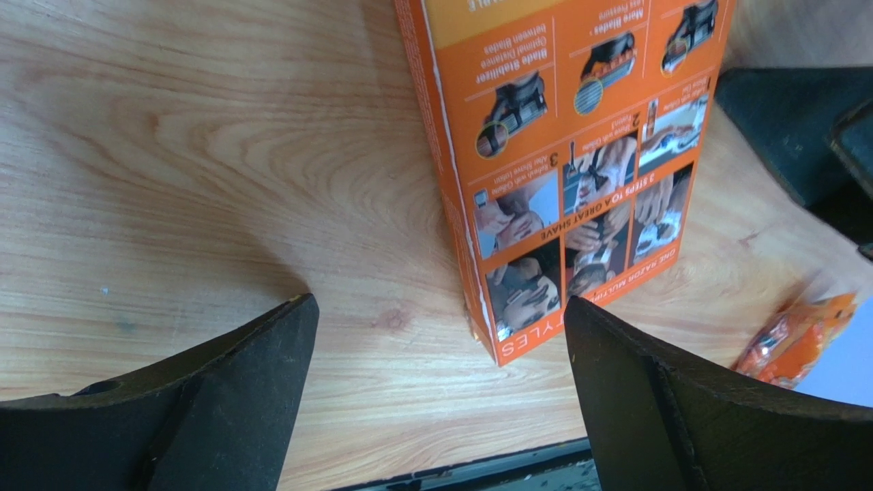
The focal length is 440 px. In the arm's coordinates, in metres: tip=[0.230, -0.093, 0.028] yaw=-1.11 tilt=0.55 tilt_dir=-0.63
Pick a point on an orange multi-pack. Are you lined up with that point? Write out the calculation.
Orange multi-pack: at (565, 86)
Going straight down, the gripper lands at: (411, 267)
Offset right in the image ≈ 0.034 m
Offset up in the image ≈ 0.069 m
Image right, in the arm's axes = (cos(yaw), sin(yaw)) = (cos(-1.11), sin(-1.11)) = (0.445, -0.896)
Image up, in the arm's axes = (-sin(yaw), cos(yaw)) = (0.896, 0.445)
Move = offset right × image right + offset up × image up = 0.034 × (0.445, -0.896) + 0.069 × (0.896, 0.445) = (0.077, 0.000) m
New position = tip + move = (0.230, -0.093) + (0.077, 0.000) = (0.307, -0.093) m
Distance to move = √(0.077² + 0.000²) = 0.077 m
Lined up (within 0.02 m)? 0.077 ≥ 0.02, so no
